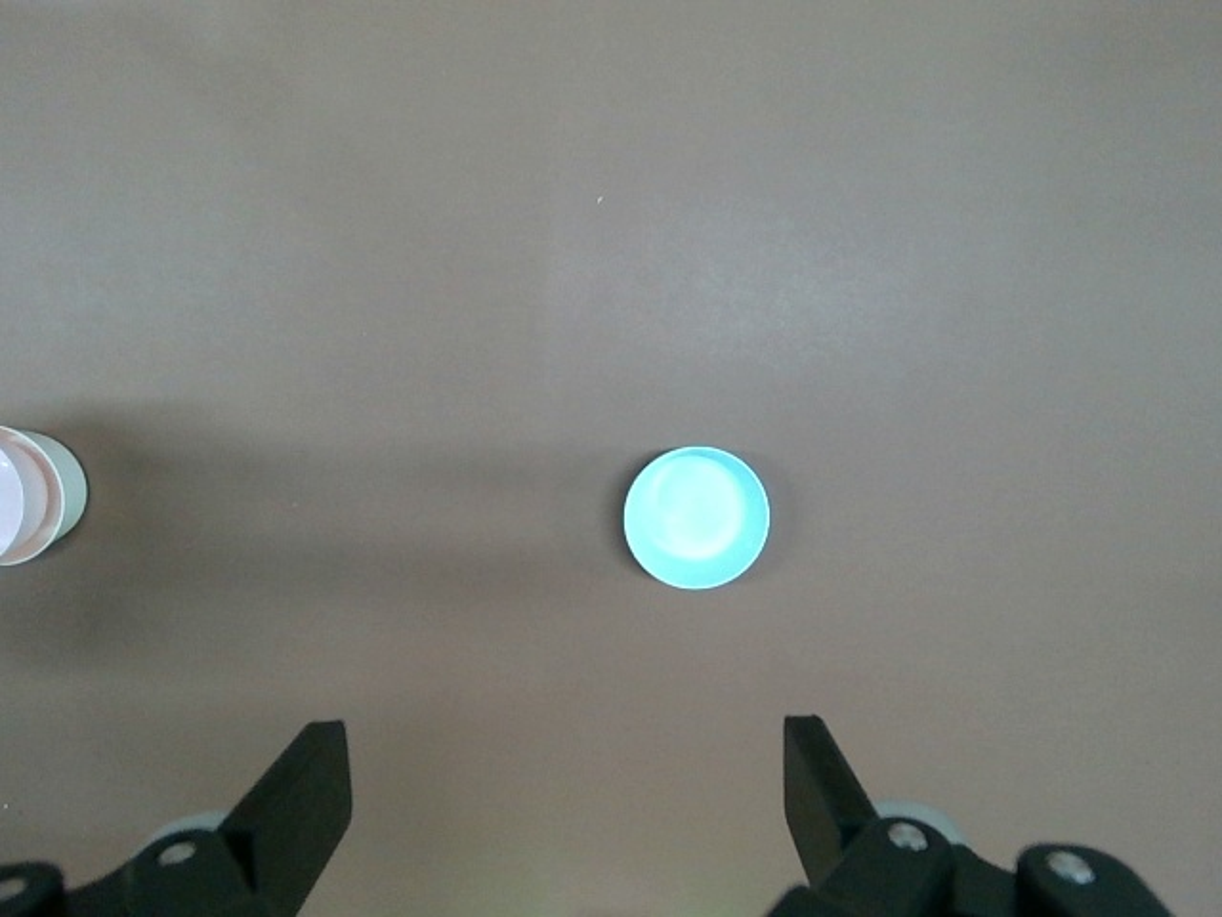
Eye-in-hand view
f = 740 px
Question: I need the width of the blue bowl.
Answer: The blue bowl is roughly 122 mm across.

